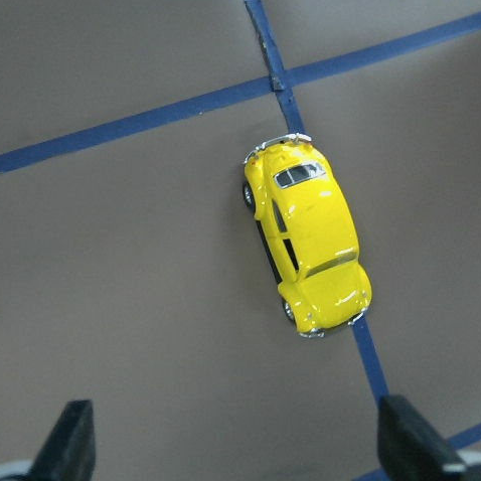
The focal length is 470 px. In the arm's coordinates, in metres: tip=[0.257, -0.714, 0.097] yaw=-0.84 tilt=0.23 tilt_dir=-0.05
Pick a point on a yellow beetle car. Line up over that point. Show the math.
Yellow beetle car: pixel (293, 194)
Spot straight below the gripper: (189, 351)
Error right in the picture ~ 0.048 m
Error up in the picture ~ 0.083 m
Picture right, in the arm's axes = (cos(yaw), sin(yaw)) = (cos(-0.84), sin(-0.84)) = (0.667, -0.745)
Picture up, in the arm's axes = (-sin(yaw), cos(yaw)) = (0.745, 0.667)
Move = error right * picture right + error up * picture up = 0.048 * (0.667, -0.745) + 0.083 * (0.745, 0.667) = (0.094, 0.020) m
Goal = tip + move = (0.257, -0.714) + (0.094, 0.020) = (0.351, -0.694) m
Length of the move = sqrt(0.094**2 + 0.020**2) = 0.096 m
Lined up before moving (within 0.02 m)? 0.096 >= 0.02, so no
